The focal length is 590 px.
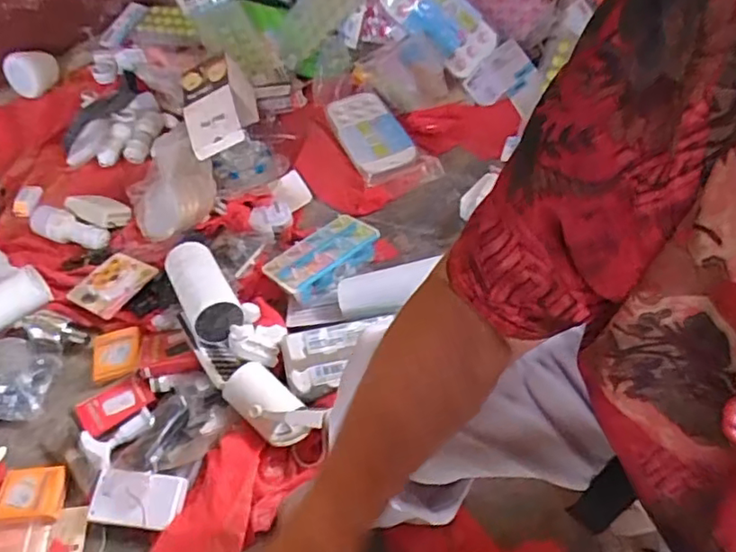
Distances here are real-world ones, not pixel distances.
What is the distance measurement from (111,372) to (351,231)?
449 mm

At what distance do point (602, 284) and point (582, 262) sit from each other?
1.5 centimetres

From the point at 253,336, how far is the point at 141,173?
521 millimetres

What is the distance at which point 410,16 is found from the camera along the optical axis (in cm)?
135.3

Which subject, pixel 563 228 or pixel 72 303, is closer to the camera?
pixel 563 228

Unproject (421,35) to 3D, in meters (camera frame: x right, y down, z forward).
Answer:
(0.122, -0.543, 1.362)

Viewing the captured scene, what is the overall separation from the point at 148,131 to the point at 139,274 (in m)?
0.388

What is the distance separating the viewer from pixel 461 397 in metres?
0.341

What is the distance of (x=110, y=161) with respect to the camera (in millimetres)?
1228

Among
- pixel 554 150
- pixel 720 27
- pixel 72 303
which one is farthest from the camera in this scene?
pixel 72 303

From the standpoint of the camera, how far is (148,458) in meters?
0.811

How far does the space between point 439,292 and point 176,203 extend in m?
0.885

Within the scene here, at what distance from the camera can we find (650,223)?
0.812 feet

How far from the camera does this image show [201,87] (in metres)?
1.189

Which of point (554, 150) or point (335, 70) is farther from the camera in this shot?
point (335, 70)

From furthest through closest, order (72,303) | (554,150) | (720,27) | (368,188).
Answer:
(368,188) > (72,303) > (554,150) > (720,27)

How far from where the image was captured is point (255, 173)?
45.09 inches

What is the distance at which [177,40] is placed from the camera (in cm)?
140.8

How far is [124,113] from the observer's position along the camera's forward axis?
127.2 cm

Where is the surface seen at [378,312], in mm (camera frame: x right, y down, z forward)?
(16, 59, 929)

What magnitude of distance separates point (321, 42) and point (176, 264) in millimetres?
706

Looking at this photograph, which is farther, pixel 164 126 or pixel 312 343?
pixel 164 126

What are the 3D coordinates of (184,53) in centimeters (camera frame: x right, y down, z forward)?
(-41.1, -49.6, 135.0)
